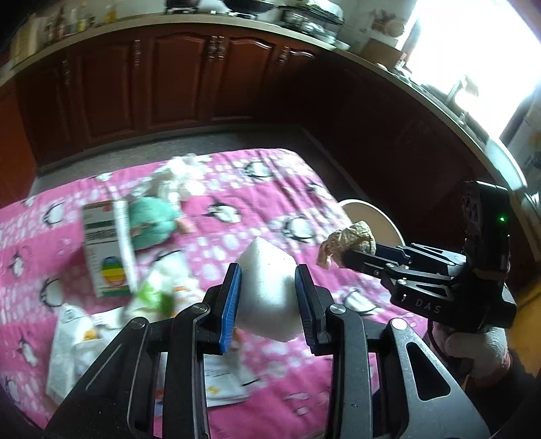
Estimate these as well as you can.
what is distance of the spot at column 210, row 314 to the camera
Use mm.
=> 75 millimeters from the camera.
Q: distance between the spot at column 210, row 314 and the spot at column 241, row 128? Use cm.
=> Close to 147.2 centimeters.
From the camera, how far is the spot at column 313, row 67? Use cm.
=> 113.4 centimeters from the camera.
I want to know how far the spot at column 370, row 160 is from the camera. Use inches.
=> Around 45.0 inches.
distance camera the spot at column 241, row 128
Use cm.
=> 136.3 centimeters, roughly.
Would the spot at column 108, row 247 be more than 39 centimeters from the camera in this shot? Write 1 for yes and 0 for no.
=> 0
